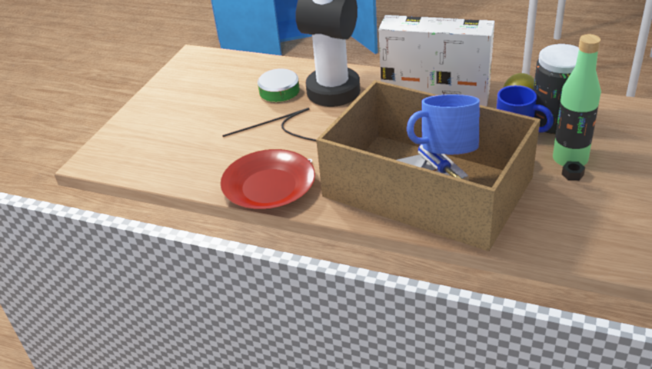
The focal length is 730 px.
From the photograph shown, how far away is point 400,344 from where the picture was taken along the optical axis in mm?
965

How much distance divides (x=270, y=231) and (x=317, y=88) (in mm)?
858

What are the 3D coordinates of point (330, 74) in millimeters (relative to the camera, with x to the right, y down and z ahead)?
(10, -218, 1438)

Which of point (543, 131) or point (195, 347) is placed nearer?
point (195, 347)

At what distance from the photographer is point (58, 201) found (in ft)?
7.958

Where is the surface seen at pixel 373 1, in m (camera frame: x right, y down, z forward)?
(0.186, -0.720, 2.874)

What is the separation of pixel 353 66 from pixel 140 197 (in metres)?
0.552

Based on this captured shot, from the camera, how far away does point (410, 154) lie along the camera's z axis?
4.321 ft

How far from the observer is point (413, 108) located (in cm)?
128.5

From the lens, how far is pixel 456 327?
2.971 ft

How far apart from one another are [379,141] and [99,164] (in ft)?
1.730

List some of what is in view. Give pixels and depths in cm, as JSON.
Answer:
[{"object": "nut", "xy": [573, 171], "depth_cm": 122.2}, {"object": "can", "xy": [278, 85], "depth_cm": 147.5}, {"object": "screwdriver", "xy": [437, 161], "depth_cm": 117.7}]

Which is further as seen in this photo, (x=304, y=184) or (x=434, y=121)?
(x=304, y=184)

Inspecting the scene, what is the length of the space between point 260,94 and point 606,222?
71.9 cm

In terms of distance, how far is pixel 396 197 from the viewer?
1.154 meters

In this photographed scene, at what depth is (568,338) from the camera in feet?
2.781

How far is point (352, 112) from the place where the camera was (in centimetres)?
124.6
